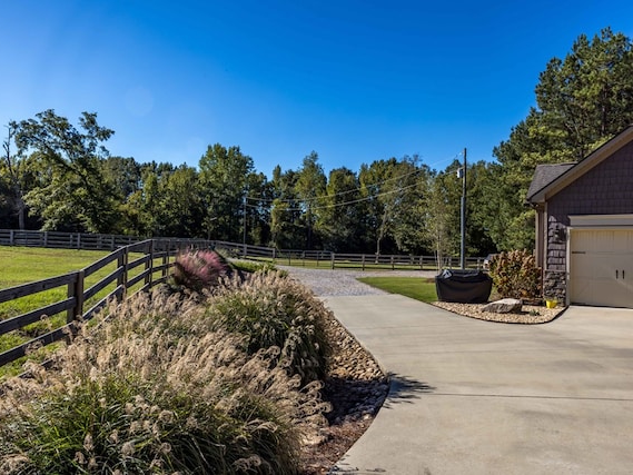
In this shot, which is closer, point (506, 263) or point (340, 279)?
point (506, 263)

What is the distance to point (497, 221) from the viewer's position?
101 ft

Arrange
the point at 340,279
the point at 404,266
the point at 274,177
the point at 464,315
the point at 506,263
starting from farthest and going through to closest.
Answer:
the point at 274,177 > the point at 404,266 > the point at 340,279 > the point at 506,263 > the point at 464,315

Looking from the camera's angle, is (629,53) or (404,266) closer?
(629,53)

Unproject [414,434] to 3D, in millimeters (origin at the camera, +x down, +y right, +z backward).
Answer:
(1626, 808, -3543)

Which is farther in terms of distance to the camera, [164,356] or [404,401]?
[404,401]

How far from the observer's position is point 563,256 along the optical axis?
11554mm

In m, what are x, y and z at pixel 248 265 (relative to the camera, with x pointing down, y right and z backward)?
(1.30, -3.16, -19.92)

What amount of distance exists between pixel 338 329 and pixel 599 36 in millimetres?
23340

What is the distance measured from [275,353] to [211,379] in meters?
1.46

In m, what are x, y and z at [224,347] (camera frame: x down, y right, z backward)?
(0.80, -0.67, -3.10)

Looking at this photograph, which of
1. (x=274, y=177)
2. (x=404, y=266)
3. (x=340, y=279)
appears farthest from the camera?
(x=274, y=177)

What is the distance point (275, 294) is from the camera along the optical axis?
512 centimetres

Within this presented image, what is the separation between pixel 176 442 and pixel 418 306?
930 centimetres

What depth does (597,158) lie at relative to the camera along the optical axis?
36.6 ft

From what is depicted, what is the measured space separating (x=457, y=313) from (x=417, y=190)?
30.7m

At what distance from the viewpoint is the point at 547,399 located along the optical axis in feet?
14.2

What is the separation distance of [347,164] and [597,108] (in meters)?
34.5

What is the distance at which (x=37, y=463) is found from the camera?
6.09 feet

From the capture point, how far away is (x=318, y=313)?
5.29m

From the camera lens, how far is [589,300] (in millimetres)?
11348

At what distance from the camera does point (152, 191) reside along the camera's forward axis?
4687 cm

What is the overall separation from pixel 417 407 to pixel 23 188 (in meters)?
51.9
